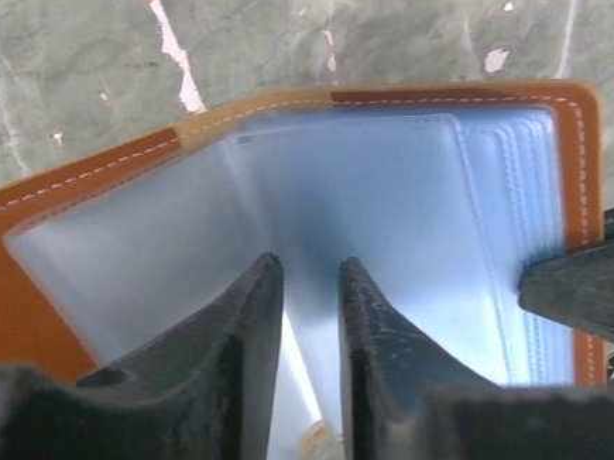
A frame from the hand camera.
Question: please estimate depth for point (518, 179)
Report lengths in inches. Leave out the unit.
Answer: 5.0

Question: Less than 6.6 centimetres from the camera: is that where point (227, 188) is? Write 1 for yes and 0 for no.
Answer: 0

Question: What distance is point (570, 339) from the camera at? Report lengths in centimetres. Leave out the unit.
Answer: 14.9

